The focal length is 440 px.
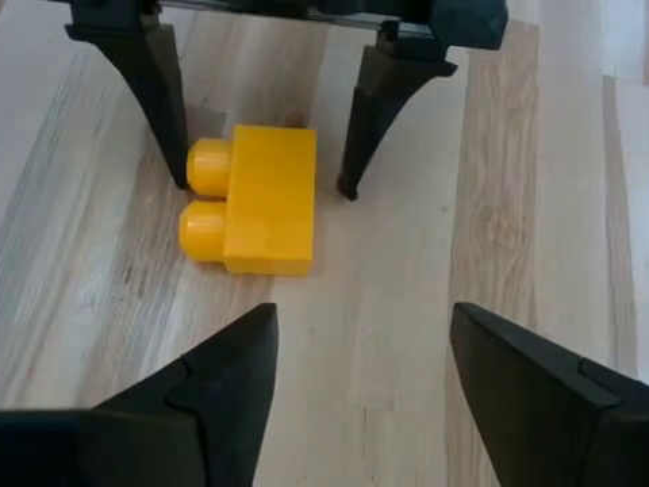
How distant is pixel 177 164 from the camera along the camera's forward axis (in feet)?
0.67

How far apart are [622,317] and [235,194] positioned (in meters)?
0.21

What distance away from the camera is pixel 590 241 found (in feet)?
0.79

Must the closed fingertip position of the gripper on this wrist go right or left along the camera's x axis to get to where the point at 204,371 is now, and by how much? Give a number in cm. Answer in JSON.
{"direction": "left", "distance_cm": 3.1}

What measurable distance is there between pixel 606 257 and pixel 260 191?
0.19 meters

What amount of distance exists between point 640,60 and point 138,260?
333mm

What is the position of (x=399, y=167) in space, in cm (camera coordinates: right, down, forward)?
(4.1, -4.2, 24.0)

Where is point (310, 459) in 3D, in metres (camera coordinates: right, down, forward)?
(-0.006, 0.096, 0.192)

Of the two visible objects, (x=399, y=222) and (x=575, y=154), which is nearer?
(x=399, y=222)

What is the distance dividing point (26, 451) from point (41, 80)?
0.25m

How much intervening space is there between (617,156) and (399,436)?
0.21 metres

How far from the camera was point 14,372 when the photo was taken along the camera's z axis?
0.618ft

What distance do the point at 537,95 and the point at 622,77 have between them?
6.6cm

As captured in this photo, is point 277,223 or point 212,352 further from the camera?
point 277,223

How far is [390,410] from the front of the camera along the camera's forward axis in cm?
20.2

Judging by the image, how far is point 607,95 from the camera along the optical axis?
10.74 inches

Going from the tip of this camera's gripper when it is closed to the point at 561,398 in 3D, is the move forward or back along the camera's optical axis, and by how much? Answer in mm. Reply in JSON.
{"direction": "back", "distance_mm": 45}

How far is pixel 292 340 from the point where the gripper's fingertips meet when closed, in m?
0.10

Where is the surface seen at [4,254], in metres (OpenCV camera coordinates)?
(-0.147, 0.005, 0.202)

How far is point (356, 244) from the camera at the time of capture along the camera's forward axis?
0.22 metres

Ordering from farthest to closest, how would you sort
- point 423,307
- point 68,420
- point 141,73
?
1. point 423,307
2. point 141,73
3. point 68,420

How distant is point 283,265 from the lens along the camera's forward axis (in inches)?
7.71

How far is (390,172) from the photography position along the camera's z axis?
0.24 m

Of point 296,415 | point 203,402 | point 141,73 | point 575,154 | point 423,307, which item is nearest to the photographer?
point 203,402

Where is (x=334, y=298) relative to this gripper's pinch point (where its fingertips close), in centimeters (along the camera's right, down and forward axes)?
(-0.7, 0.7, 10.6)

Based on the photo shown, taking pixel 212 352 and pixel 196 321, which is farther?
pixel 196 321

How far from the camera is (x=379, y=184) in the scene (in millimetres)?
236
